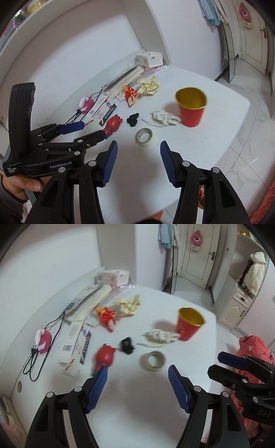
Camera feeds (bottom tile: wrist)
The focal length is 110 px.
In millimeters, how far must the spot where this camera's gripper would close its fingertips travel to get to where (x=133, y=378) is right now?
113

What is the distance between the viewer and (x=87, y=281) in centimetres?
40.0

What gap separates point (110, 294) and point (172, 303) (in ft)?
0.83

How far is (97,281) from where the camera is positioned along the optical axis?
41.5 cm

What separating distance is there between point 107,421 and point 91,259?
0.62m

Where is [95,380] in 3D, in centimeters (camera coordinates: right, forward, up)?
(-3.7, 8.6, -3.4)

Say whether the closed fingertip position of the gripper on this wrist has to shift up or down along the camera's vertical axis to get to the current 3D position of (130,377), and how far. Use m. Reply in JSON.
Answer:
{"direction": "down", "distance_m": 0.045}

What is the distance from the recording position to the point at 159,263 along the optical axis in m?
1.07

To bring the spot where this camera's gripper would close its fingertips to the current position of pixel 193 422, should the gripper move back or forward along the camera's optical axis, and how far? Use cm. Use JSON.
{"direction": "back", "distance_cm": 8.9}

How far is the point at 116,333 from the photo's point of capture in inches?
11.98

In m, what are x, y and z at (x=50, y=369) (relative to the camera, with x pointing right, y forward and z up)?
(-0.260, 0.233, -0.082)

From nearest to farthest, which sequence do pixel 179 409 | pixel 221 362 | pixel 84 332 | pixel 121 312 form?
1. pixel 221 362
2. pixel 179 409
3. pixel 84 332
4. pixel 121 312

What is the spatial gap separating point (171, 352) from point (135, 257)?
0.40m

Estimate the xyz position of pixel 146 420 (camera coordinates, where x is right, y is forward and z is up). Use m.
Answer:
(0.020, 0.179, -0.165)

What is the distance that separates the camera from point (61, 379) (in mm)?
220

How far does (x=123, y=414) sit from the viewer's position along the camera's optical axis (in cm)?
18.7

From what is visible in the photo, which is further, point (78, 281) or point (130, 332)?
point (78, 281)

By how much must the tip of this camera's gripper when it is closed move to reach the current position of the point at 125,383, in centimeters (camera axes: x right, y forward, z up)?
(-2.5, 9.5, -5.9)

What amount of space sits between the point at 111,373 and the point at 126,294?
0.33 m

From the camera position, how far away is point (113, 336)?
29.7cm

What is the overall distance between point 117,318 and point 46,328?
0.30m

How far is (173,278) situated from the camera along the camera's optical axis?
140.7 centimetres

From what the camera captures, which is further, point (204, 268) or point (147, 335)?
point (204, 268)

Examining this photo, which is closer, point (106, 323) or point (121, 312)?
point (106, 323)

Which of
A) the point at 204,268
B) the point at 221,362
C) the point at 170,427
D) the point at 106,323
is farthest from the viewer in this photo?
the point at 204,268

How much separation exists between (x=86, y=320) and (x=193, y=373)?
36.9 centimetres

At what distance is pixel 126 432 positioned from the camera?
6.43 inches
